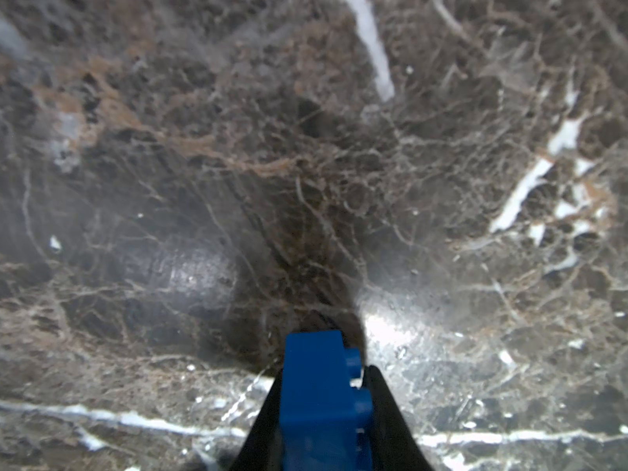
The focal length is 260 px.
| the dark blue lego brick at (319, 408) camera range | 0.069 metres. |
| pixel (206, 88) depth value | 0.072 metres. |
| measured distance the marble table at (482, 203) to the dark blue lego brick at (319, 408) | 0.076 metres. |
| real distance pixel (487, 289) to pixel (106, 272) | 0.129 metres. |
